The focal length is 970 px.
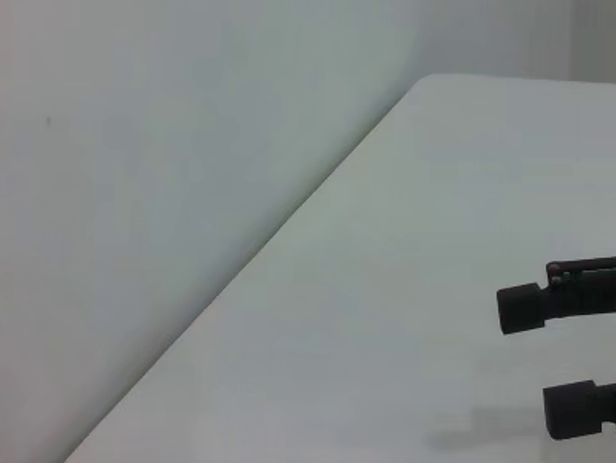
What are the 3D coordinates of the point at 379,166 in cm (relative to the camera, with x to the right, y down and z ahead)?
(5.0, -4.6, 67.3)

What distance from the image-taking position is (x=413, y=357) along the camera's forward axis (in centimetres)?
49.3

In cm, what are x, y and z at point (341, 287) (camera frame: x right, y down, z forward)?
(1.9, 3.2, 55.2)

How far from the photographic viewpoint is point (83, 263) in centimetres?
45.9

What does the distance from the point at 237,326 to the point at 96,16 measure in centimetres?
18.4

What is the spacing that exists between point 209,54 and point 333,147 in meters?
0.17

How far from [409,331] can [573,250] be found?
12.0cm

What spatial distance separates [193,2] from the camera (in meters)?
0.50

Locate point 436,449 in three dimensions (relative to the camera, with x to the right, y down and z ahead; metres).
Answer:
(0.058, 0.098, 0.437)

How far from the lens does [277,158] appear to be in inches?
23.89

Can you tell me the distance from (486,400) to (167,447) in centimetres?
15.1

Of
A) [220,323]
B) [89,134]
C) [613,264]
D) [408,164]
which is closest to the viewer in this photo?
[613,264]

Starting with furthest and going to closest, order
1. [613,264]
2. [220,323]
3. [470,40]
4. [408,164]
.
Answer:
[470,40] → [408,164] → [220,323] → [613,264]

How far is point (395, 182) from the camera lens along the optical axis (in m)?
0.65

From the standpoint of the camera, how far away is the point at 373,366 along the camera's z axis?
1.607ft

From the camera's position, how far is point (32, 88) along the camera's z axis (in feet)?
1.34

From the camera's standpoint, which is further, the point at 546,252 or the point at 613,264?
the point at 546,252

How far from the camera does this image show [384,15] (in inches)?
27.79

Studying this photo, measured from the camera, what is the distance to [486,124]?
71.5 centimetres

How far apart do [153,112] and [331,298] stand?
0.477 feet

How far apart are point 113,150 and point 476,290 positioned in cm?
21.2

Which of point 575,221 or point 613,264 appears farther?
point 575,221
